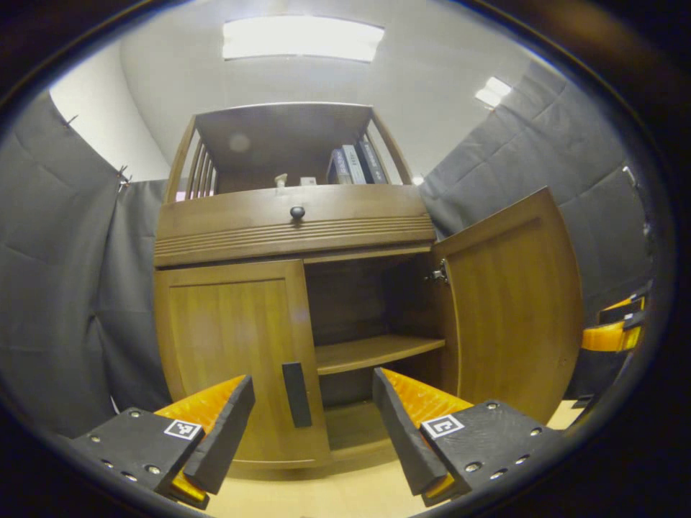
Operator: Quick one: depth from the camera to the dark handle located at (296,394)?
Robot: 30.5 cm
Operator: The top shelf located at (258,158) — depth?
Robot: 78.4 cm
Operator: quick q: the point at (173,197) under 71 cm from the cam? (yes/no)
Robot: yes
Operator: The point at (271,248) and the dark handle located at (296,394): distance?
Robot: 27.9 cm
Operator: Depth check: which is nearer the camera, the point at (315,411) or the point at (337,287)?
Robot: the point at (315,411)
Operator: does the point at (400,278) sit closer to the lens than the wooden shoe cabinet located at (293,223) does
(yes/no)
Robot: no
